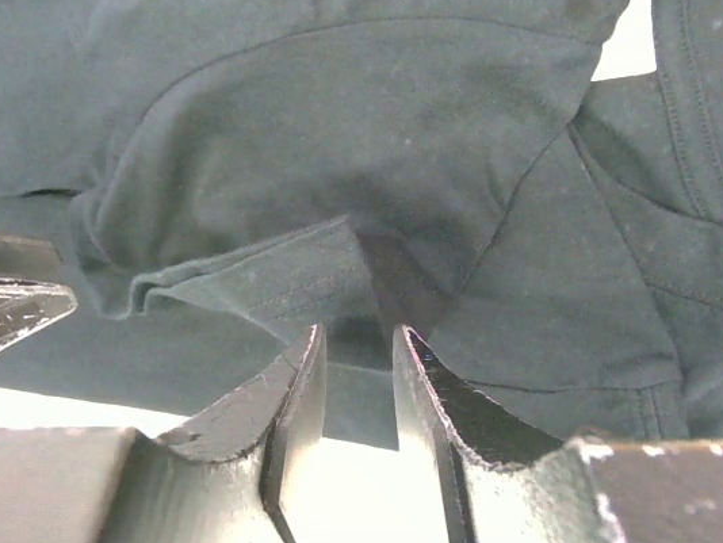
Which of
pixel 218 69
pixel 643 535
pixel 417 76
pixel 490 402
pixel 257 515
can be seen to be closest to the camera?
pixel 643 535

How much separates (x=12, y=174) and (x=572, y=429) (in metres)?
0.295

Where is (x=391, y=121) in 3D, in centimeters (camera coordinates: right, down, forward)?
(1.1, -5.6, 19.7)

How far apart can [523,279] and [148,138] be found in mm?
173

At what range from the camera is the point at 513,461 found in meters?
0.065

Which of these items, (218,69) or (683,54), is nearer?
(683,54)

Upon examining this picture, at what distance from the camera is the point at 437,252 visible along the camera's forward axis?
203mm

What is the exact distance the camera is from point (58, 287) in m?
0.196

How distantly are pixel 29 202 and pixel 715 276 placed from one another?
12.23 inches

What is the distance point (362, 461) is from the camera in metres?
0.238

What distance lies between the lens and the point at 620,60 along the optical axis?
16.6 centimetres

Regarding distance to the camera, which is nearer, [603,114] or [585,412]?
[603,114]

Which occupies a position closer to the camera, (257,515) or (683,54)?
(257,515)

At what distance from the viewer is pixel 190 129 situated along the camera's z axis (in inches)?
9.07

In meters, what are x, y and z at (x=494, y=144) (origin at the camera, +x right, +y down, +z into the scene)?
(0.047, -0.044, 0.186)

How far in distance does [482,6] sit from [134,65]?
15.2 cm

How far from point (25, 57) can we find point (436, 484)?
0.286m

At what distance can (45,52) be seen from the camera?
9.87 inches

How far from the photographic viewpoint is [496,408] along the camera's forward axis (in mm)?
91

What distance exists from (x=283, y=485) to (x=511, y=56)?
0.512 feet

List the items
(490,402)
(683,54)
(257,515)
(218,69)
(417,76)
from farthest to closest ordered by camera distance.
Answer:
(218,69), (417,76), (683,54), (490,402), (257,515)

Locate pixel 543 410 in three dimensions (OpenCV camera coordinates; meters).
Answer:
(0.069, 0.053, 0.201)

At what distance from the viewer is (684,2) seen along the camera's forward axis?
156 millimetres
